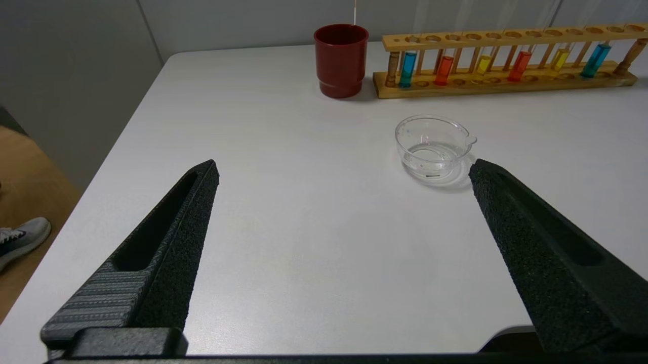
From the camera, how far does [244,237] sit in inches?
13.46

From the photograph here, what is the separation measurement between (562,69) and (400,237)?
0.435 meters

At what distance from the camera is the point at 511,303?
0.280 meters

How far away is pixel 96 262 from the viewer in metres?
0.328

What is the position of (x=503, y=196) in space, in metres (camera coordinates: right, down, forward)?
(0.057, 0.005, 0.101)

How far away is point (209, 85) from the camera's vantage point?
0.561m

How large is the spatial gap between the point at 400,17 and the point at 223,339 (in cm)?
63.5

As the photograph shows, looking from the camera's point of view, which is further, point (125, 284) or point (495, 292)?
point (495, 292)

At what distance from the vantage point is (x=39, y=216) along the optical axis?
150.8cm

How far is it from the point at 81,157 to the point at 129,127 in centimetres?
56.2

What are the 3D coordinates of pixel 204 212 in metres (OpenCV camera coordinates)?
(-0.039, 0.011, 0.108)

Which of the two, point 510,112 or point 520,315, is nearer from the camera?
point 520,315

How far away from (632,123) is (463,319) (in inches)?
15.73

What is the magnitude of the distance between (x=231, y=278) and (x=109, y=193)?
20.9 cm

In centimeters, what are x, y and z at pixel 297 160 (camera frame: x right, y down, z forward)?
(-2.9, -2.5, 42.1)

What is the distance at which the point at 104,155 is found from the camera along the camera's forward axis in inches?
35.53

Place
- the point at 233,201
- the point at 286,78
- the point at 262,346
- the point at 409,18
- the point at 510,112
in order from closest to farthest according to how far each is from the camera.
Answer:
the point at 262,346, the point at 233,201, the point at 510,112, the point at 286,78, the point at 409,18

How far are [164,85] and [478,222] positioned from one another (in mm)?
539

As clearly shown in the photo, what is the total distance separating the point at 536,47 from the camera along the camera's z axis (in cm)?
58.9

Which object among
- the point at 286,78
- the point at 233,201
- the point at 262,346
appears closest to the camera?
the point at 262,346

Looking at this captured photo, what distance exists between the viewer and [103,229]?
1.171ft

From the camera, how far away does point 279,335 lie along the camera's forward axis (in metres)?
0.271
